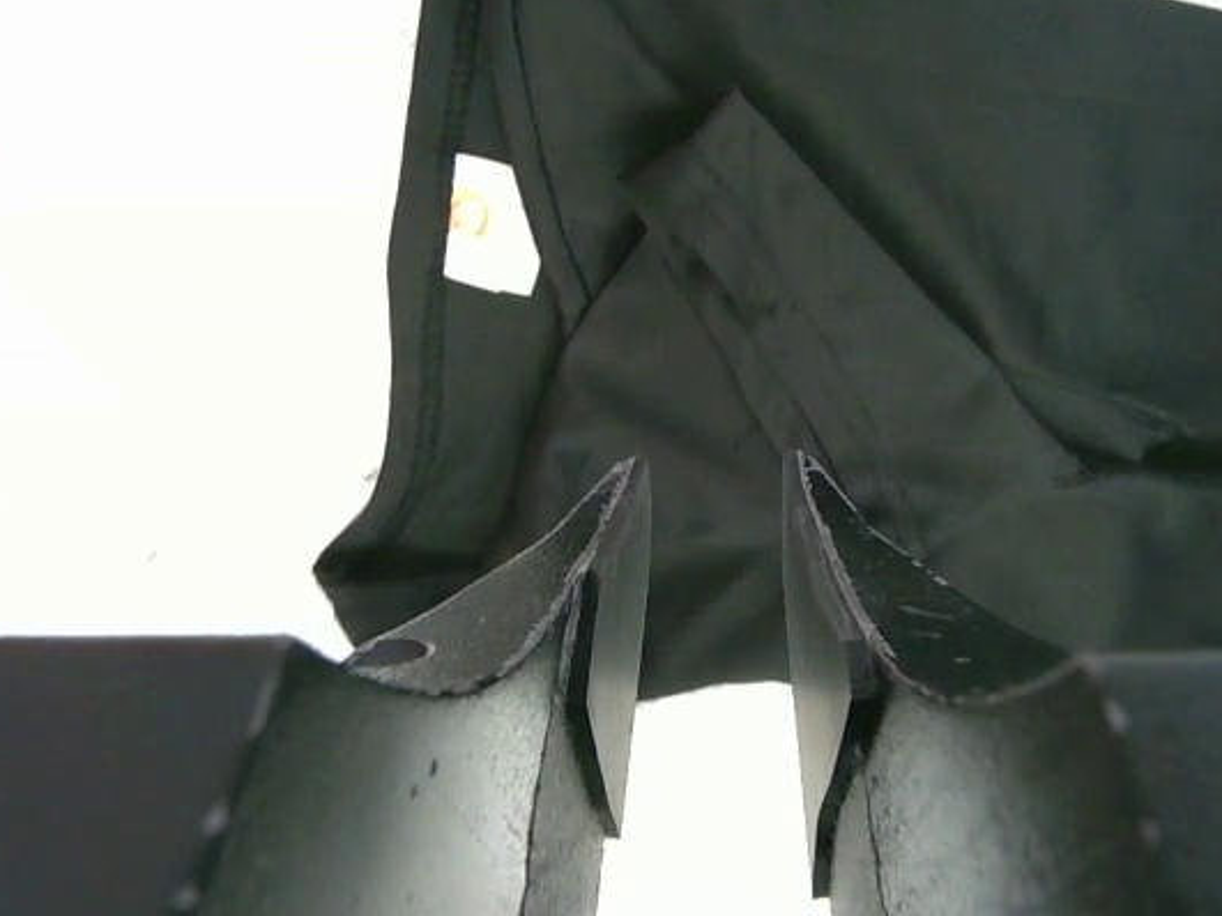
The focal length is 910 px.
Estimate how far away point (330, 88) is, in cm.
20.9
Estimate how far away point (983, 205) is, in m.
0.245
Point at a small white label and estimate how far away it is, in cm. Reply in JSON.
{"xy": [491, 254], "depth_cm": 22.9}
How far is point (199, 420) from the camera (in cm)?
23.1
